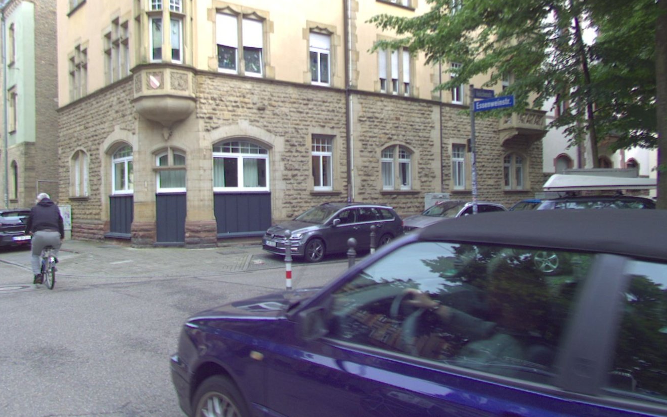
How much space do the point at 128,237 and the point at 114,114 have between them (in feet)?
13.5

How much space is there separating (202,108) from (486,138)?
46.0 ft

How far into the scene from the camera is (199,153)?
49.6ft

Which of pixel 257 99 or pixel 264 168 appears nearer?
pixel 257 99

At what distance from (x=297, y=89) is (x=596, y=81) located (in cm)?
950

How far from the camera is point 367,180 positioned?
19.1 m

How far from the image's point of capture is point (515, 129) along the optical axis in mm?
23620

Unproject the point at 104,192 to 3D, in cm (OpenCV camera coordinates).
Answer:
(-812, -55, 1715)

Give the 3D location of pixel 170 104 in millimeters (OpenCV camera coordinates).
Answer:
(-4780, -2951, 14242)

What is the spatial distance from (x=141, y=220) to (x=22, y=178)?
13.7 m

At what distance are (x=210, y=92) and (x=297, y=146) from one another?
11.8 feet

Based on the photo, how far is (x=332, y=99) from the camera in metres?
18.2

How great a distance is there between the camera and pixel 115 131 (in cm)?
1629

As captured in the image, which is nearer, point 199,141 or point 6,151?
point 199,141

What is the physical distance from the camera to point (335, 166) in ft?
60.5

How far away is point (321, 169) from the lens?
1820 cm

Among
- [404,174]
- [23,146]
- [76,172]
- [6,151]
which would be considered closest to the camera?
[76,172]

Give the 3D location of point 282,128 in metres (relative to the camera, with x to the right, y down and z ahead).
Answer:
(-1.75, -2.65, 16.91)

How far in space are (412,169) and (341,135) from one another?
3.79m

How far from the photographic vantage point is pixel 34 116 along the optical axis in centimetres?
2474

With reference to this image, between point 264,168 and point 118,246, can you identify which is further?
point 264,168

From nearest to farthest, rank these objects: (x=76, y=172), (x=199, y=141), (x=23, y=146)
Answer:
(x=199, y=141), (x=76, y=172), (x=23, y=146)

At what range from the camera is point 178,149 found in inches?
598
